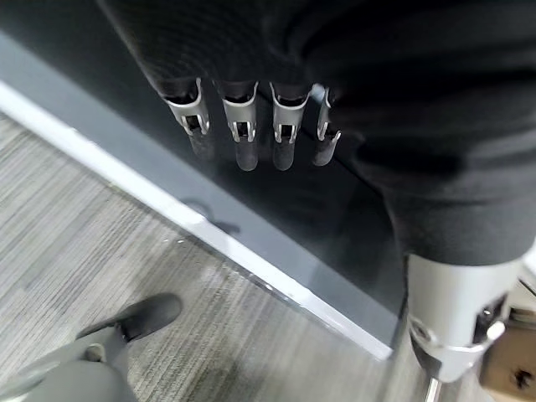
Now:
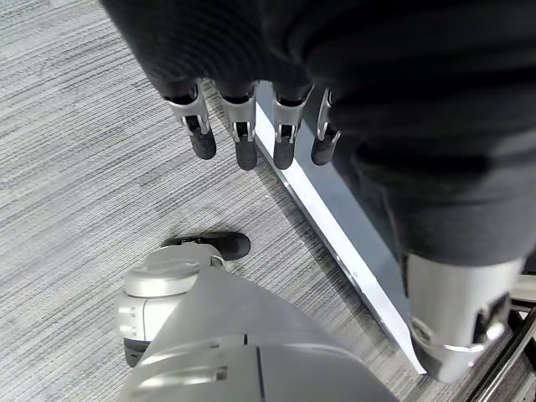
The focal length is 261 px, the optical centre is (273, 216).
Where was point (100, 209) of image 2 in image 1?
out of view
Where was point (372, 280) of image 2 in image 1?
[306, 292]
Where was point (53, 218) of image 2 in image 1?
out of view
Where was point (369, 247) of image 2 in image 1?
[294, 263]
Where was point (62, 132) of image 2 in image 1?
out of view
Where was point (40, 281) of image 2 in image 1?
out of view
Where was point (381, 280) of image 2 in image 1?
[315, 288]
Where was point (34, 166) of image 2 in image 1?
out of view
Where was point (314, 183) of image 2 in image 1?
[218, 223]
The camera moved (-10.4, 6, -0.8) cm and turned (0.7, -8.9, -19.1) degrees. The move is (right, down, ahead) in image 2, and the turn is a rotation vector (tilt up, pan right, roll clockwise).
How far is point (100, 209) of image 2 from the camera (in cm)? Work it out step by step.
In image 1: out of view, so can't triangulate
Estimated depth ≈ 52.1 cm
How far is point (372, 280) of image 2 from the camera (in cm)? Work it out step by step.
In image 1: (306, 292)
Lens distortion: small
With the camera's turn undone = (306, 292) rotated by (-0.7, 8.9, 19.1) degrees = (319, 311)
Shift in x = 319 - 372 = -53 px
Pixels from centre = 319 - 273 = 46 px
Depth = (focal length * move right - pixels from centre * move ahead) / shift = (261 * (-10.4) - 46 * (-0.8)) / (-53) = (-2714.4 - (-36.8)) / (-53) = -2677.6 / (-53) = 50.5 cm
